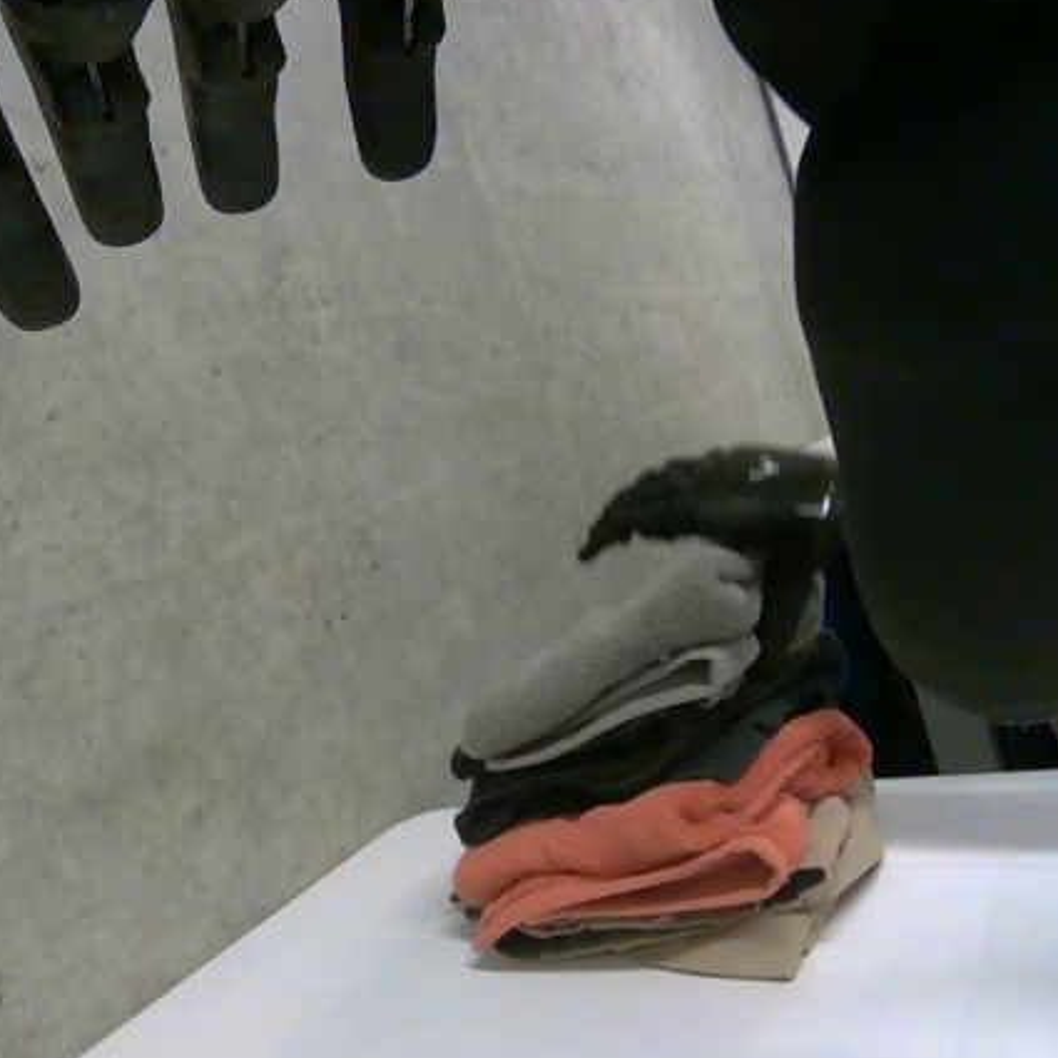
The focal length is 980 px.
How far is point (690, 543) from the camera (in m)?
0.554
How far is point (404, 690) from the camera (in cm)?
101.5
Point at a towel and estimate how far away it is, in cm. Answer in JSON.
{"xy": [695, 845], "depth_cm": 51.2}
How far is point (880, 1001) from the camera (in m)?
0.459
